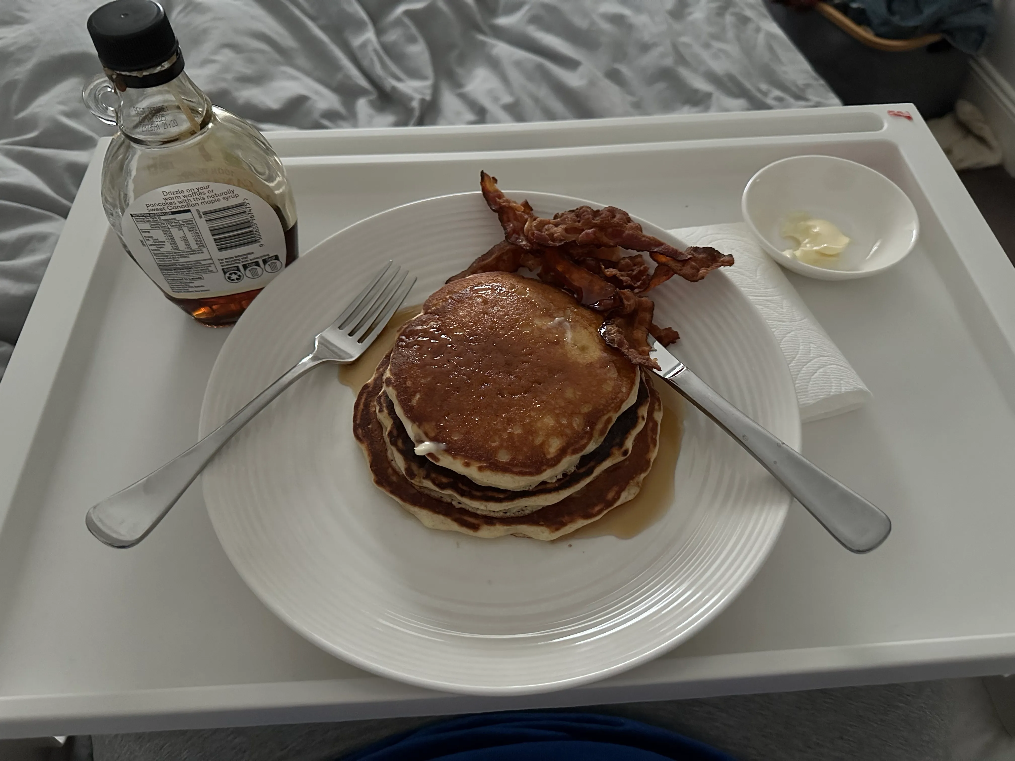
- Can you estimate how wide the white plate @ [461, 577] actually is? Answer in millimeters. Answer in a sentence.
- The breadth of the white plate @ [461, 577] is about 257 mm.
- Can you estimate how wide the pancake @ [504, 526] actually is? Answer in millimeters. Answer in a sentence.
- The breadth of the pancake @ [504, 526] is about 122 mm.
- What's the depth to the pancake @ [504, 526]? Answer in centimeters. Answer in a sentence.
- The distance from the camera to the pancake @ [504, 526] is 42.2 cm.
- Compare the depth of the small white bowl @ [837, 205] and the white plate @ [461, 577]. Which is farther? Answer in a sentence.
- Between the small white bowl @ [837, 205] and the white plate @ [461, 577], the object deeper in the scene is the small white bowl.
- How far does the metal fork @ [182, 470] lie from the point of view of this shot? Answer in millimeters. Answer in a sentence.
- From where the picture was taken, the metal fork @ [182, 470] is about 405 mm away.
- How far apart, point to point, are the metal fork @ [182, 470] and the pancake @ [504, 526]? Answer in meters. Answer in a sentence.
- Going straight from the metal fork @ [182, 470] to the pancake @ [504, 526] covers 0.143 m.
